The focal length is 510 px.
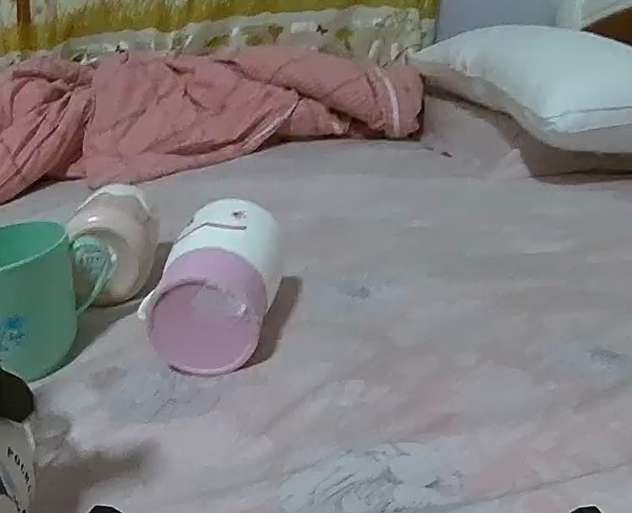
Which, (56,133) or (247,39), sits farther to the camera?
(247,39)

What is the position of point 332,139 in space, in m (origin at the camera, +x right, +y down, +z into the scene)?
(0.033, -0.256, 1.086)

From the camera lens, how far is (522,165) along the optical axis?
760mm

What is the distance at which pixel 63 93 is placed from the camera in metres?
0.987

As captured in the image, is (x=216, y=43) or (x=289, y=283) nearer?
(x=289, y=283)

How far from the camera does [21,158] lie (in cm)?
86.0

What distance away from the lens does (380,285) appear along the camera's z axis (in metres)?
0.373

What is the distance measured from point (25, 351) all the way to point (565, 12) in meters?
1.445

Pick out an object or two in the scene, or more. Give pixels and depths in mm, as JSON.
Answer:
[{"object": "pillow", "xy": [572, 91], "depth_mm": 627}, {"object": "pale pink cup", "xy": [115, 241], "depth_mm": 363}]

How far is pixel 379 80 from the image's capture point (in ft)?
3.470

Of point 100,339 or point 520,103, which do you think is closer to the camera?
point 100,339

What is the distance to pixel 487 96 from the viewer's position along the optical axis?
847mm

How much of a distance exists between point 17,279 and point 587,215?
57.8 cm

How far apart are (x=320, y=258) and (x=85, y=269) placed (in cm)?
19.2

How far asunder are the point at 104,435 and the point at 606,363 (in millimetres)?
272

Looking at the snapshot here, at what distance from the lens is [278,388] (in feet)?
0.829

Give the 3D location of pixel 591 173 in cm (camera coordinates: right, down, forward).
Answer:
(45.4, -15.8, 76.2)

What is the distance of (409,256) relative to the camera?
43.4cm
